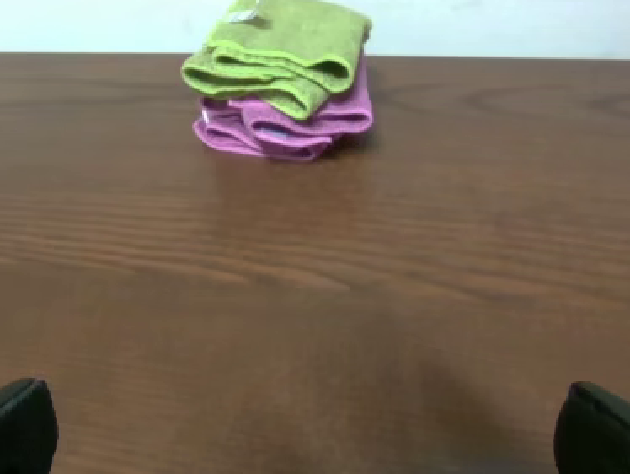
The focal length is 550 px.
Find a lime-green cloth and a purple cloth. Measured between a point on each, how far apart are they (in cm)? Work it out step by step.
Lime-green cloth: at (280, 56), depth ≈ 38.8 cm
Purple cloth: at (241, 127), depth ≈ 42.7 cm
Difference in the image plane ≈ 5.4 cm
Depth difference = 42.7 - 38.8 = 3.9 cm
Distance = sqrt(difference in the image plane^2 + depth difference^2) = sqrt(5.4^2 + 3.9^2) = 6.7 cm
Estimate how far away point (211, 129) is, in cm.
43.7
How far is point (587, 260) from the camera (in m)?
0.334
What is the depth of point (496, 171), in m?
0.413
